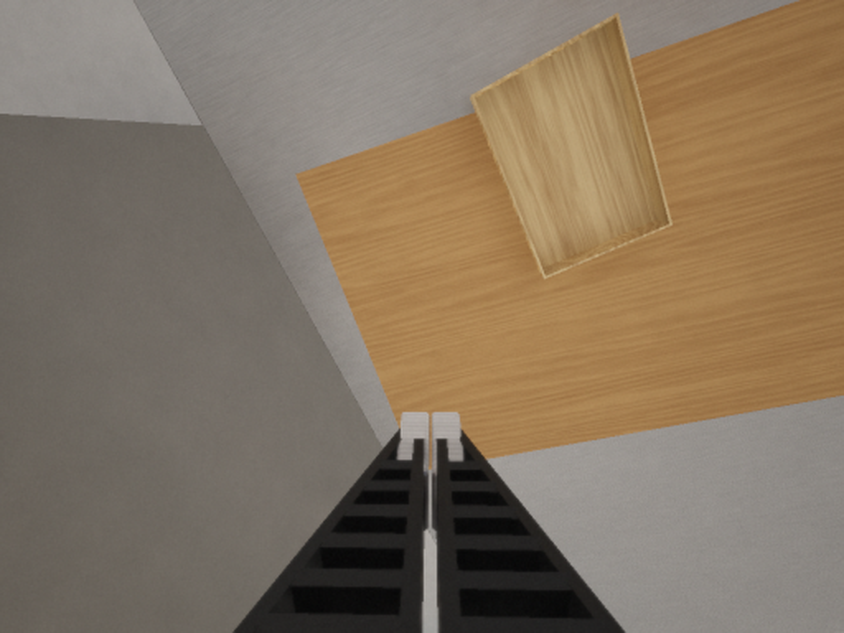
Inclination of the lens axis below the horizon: 66 deg
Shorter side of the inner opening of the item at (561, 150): 0.093 m
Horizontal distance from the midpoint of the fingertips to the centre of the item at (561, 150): 0.105 m
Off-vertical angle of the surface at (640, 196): 89 deg
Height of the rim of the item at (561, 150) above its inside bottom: 0.018 m
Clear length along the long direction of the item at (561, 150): 0.138 m
